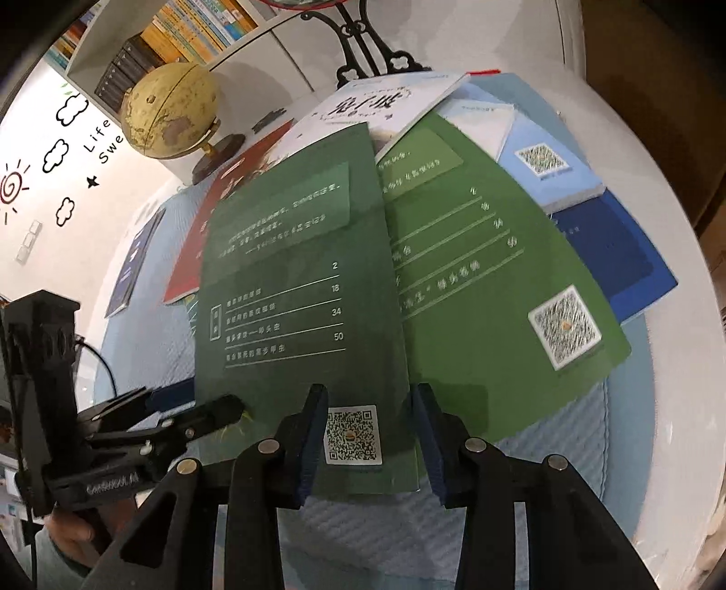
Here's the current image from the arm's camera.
Checking the surface at (296, 86) against the lighter green book located at (490, 272), the farther from the camera turns out to be the surface at (296, 86).
Checking the surface at (339, 465) against the surface at (419, 131), the farther from the camera turns out to be the surface at (419, 131).
The camera is separated from the surface at (175, 451) by 0.11 m.
The 3D distance between the lighter green book located at (490, 272) and the surface at (409, 478) comes to 0.10 m.
